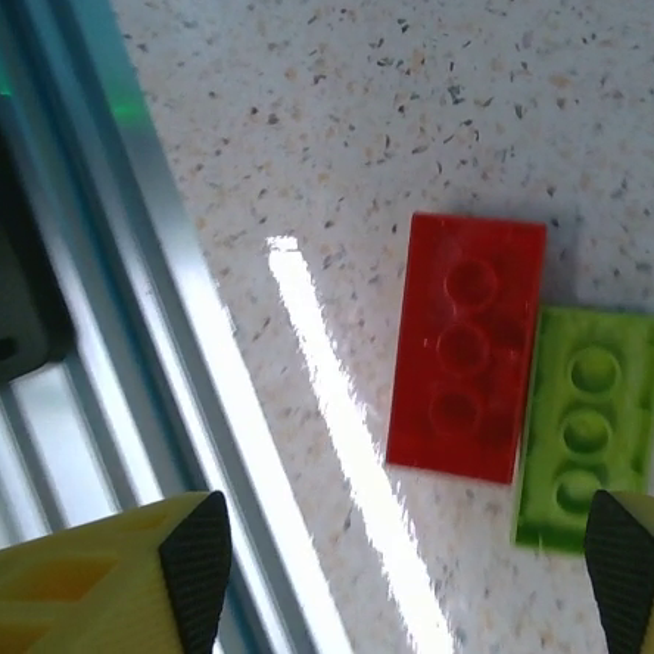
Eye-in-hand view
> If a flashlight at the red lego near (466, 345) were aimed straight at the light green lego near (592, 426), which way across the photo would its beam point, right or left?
Right.
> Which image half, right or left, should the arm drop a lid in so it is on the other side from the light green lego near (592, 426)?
Left.
